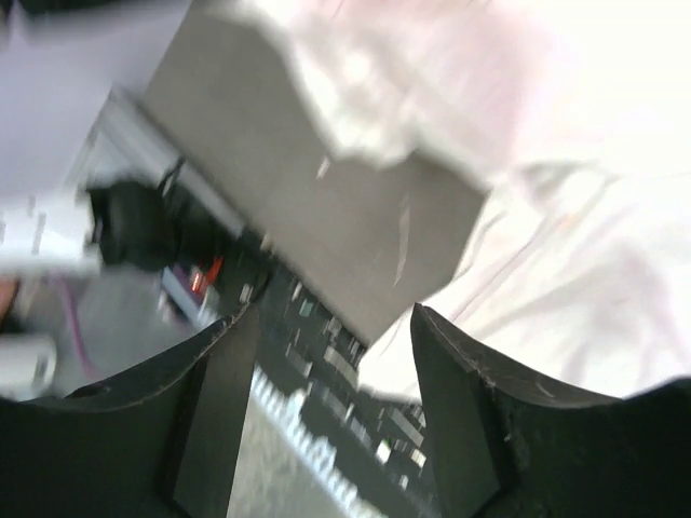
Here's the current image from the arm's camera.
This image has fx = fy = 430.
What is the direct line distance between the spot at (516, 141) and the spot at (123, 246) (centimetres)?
33.0 cm.

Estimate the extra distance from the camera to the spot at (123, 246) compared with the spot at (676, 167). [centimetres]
6.9 cm.

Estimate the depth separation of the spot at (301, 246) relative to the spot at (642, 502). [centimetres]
40.5 cm.

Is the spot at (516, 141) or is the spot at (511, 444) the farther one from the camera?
The spot at (516, 141).

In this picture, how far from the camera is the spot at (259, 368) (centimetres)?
45.9 cm.

